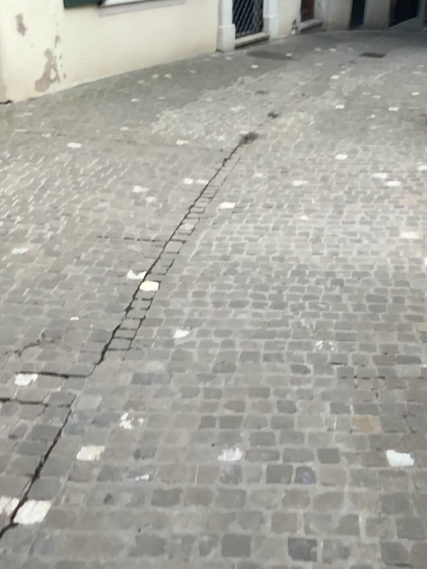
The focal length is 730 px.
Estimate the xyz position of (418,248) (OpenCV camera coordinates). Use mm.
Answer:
(1187, -206, 4181)

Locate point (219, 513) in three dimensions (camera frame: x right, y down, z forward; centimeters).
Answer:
(2, 69, 217)

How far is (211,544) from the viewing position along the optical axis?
6.72 feet

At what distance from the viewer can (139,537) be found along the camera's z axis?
82.2 inches

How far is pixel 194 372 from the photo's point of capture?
118 inches

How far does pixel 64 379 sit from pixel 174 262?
50.7 inches

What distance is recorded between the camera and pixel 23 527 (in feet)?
7.03

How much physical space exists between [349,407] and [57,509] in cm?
112

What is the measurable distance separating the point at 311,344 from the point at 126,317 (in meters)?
0.91

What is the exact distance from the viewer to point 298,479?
91.1 inches

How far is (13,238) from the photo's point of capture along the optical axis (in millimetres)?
4375

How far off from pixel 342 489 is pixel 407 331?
1213mm

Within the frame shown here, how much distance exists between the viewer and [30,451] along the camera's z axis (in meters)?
2.50

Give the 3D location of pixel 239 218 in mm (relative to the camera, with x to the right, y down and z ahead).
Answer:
(169, -428, 4701)

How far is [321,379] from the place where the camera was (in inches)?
115

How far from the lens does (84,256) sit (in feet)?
13.7
